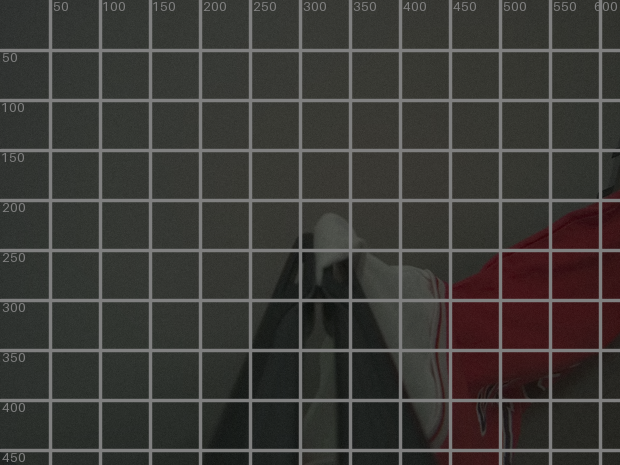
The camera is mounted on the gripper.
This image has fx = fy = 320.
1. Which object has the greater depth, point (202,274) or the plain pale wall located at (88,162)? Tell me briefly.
It's point (202,274).
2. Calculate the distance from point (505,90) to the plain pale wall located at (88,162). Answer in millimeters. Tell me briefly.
approx 522 millimeters
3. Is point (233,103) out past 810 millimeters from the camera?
no
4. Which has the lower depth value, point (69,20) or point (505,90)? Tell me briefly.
Point (69,20) is in front.
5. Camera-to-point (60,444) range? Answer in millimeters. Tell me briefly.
I'd say 432 millimeters.
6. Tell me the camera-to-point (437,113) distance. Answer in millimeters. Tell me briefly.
It's roughly 404 millimeters from the lens.
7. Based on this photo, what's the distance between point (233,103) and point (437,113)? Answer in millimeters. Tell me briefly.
Close to 260 millimeters.
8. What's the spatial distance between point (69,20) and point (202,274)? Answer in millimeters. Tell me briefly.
Roughly 285 millimeters in a straight line.
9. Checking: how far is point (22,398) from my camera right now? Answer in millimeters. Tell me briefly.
Around 387 millimeters.
